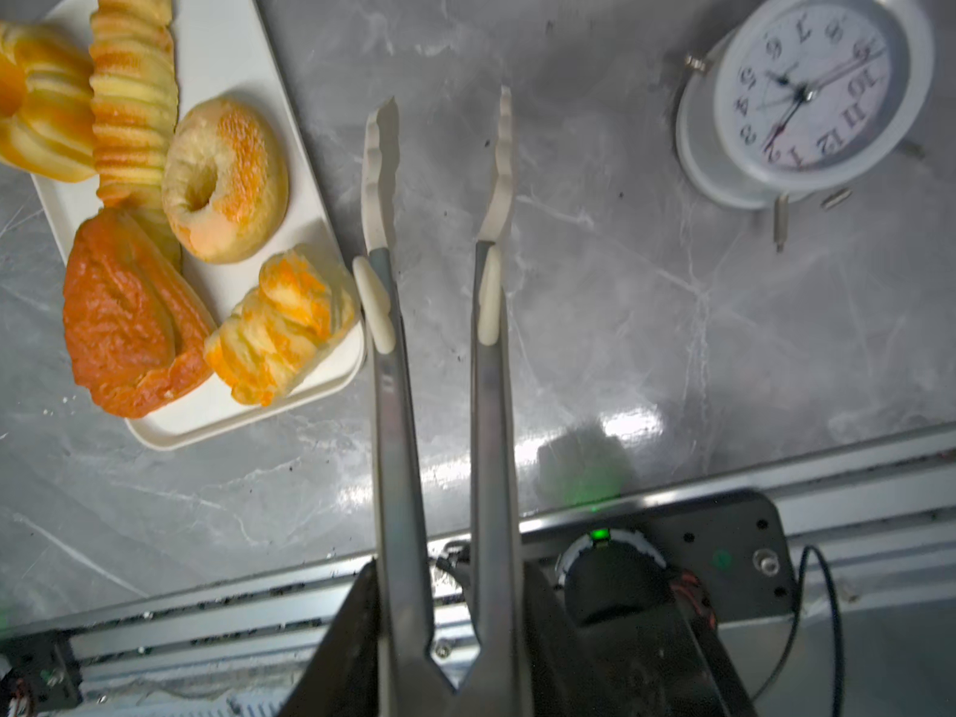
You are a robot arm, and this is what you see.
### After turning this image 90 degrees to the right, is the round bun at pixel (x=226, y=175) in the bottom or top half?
top

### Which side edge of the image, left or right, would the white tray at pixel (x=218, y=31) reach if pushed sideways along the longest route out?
right

